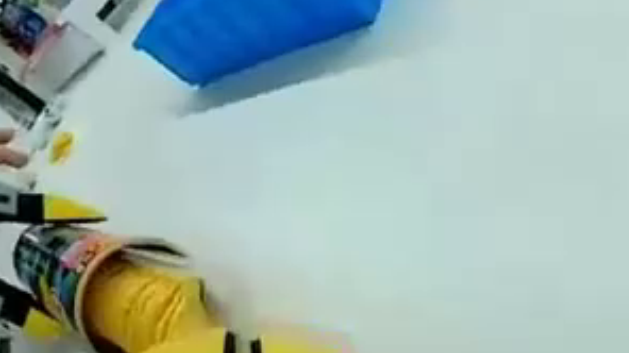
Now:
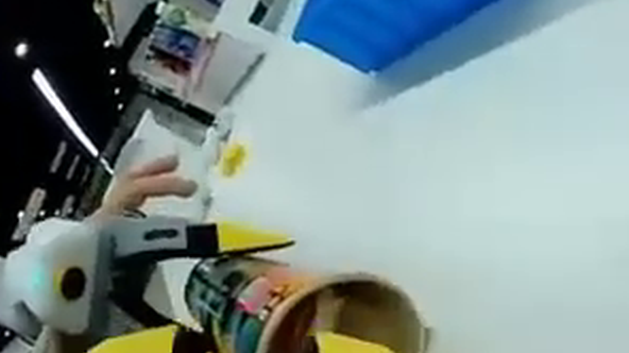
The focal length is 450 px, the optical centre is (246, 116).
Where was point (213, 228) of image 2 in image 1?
[40, 198]
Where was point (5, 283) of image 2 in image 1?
out of view
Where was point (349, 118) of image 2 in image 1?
[168, 121]
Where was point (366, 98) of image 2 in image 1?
[186, 107]
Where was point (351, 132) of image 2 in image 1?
[170, 134]
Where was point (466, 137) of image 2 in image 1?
[261, 149]
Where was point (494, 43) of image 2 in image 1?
[298, 79]
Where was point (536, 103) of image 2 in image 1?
[318, 130]
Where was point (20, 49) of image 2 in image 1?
out of view
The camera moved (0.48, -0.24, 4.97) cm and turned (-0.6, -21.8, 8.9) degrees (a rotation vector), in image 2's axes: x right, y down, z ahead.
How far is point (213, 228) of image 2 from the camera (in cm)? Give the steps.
Same point in image 1: (40, 198)
Lens distortion: too large to triangulate
Estimated depth ≈ 29.1 cm
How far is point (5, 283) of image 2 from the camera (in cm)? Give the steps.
Same point in image 1: out of view, so can't triangulate
Estimated depth ≈ 25.2 cm
